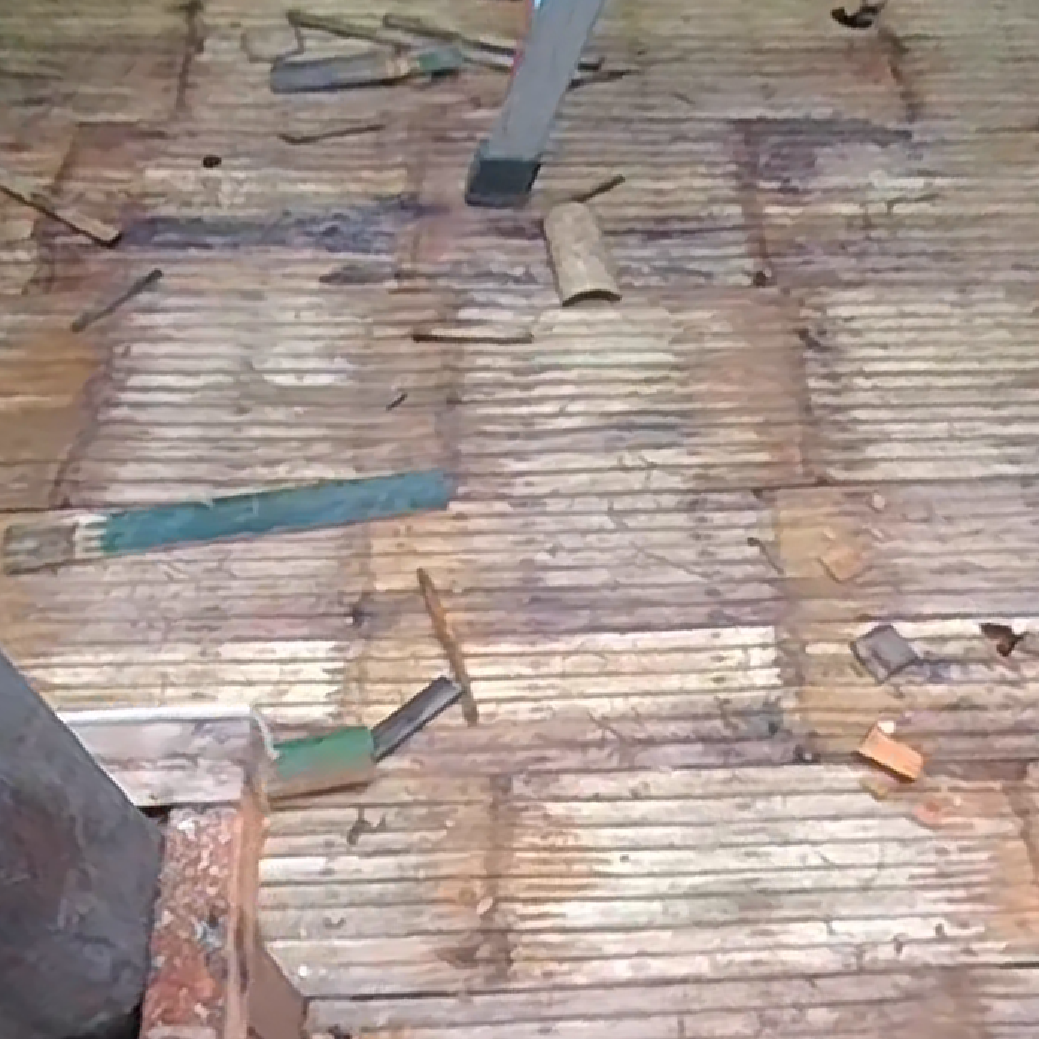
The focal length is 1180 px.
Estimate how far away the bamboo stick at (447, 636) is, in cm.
113.7
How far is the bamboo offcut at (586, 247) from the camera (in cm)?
148.5
